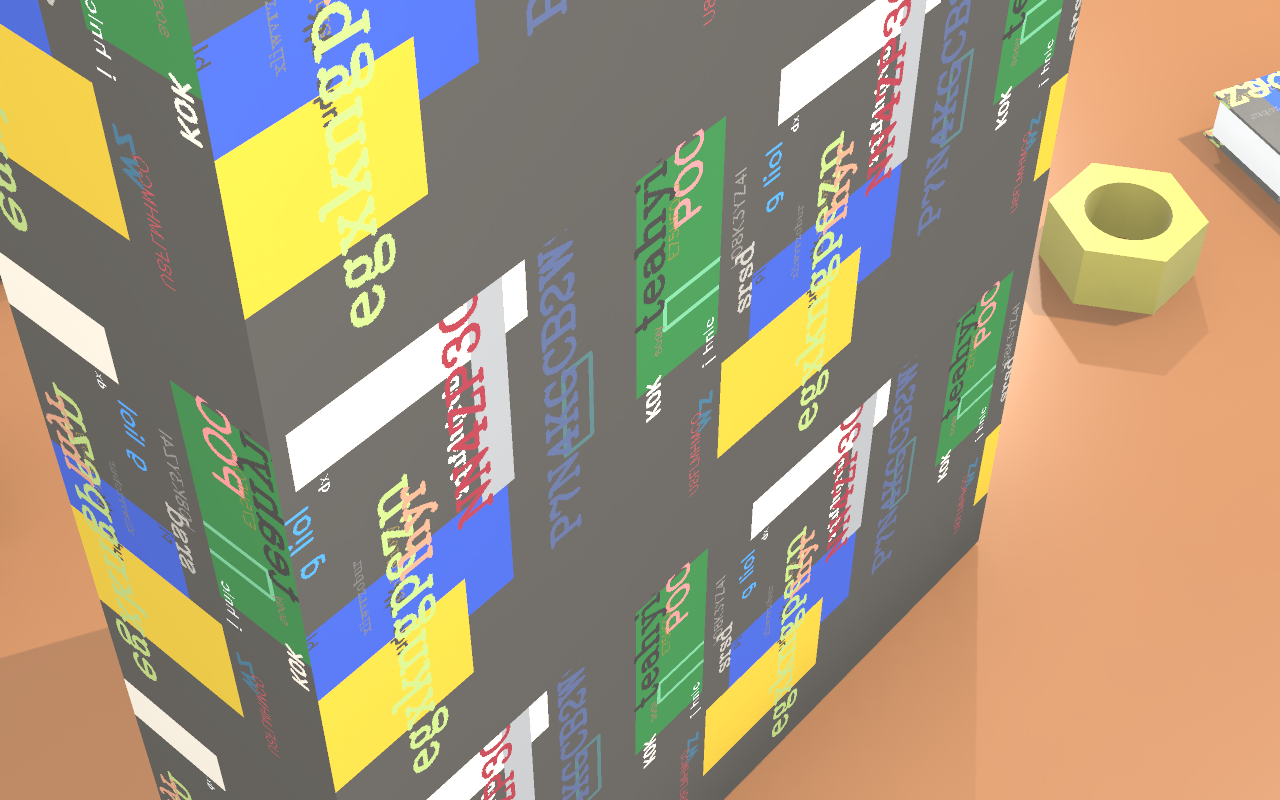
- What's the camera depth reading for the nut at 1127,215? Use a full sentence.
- The nut at 1127,215 appears at a camera distance of 586 mm.
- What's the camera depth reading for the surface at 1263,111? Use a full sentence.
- The surface at 1263,111 appears at a camera distance of 608 mm.
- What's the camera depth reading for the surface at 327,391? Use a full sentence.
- The surface at 327,391 appears at a camera distance of 263 mm.
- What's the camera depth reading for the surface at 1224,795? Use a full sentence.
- The surface at 1224,795 appears at a camera distance of 460 mm.
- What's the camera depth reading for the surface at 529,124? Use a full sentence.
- The surface at 529,124 appears at a camera distance of 269 mm.
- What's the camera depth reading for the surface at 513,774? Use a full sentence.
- The surface at 513,774 appears at a camera distance of 365 mm.
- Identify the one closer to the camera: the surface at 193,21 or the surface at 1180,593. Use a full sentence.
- Weighing the surface at 193,21 against the surface at 1180,593 for camera distance, the nearer is the surface at 193,21.
